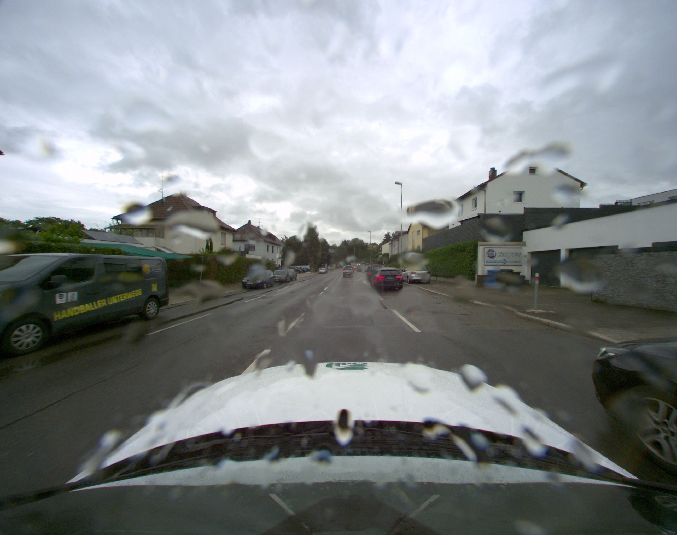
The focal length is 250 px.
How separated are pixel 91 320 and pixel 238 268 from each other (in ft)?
59.7

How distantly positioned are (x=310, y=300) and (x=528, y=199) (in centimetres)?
2424

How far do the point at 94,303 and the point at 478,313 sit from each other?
34.1ft

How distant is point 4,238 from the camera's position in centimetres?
815

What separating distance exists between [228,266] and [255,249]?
29310mm

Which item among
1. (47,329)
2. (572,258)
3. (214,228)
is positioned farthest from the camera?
(214,228)

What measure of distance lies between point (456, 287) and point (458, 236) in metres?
5.64

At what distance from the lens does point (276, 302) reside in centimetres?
1179

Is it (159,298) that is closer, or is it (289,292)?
(159,298)

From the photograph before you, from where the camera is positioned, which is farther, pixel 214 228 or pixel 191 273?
pixel 214 228

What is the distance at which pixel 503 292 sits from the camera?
12718mm

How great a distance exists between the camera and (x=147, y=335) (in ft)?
19.7

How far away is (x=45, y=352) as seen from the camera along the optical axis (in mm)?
4944

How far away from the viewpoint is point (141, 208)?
27.8 m

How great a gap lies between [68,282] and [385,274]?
43.7 ft

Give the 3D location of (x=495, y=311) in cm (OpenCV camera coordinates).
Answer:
(494, 147, 823)

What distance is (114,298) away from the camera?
6.55 metres

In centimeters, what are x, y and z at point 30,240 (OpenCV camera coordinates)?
(-1068, -85, 865)

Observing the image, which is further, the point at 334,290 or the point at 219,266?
the point at 219,266

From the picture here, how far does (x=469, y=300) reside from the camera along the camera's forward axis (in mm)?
10453

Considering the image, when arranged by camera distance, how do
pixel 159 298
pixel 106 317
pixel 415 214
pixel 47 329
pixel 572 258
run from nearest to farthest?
pixel 47 329, pixel 106 317, pixel 159 298, pixel 572 258, pixel 415 214

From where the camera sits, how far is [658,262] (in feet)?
23.7

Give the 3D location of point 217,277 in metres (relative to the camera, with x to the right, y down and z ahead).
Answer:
(-9.71, 0.83, 19.55)
